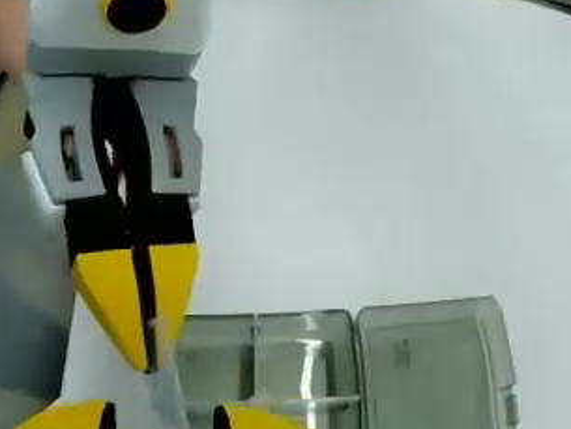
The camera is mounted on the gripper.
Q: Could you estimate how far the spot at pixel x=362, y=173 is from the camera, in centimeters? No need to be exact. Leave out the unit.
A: 35
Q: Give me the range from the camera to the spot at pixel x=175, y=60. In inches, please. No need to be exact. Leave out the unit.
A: 6
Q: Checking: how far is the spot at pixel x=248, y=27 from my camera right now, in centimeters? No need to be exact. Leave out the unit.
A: 51
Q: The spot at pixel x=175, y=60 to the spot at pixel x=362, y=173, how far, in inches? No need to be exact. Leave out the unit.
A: 9
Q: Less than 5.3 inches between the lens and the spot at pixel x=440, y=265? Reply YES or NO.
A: NO
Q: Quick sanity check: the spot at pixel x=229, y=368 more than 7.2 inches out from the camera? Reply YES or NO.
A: YES
